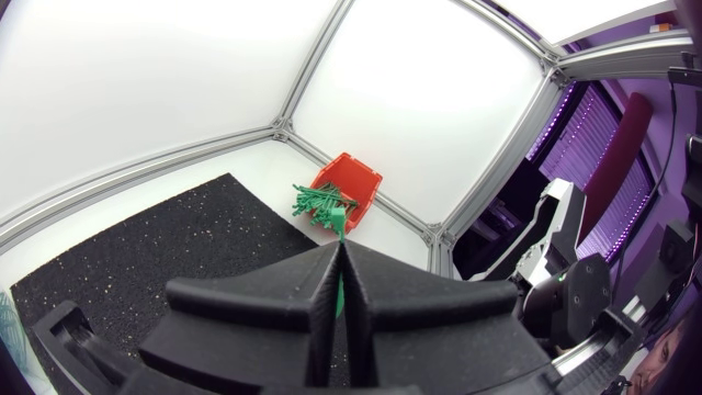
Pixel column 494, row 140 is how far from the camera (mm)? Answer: 692
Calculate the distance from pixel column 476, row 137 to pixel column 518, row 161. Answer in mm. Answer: 165
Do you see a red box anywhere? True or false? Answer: True
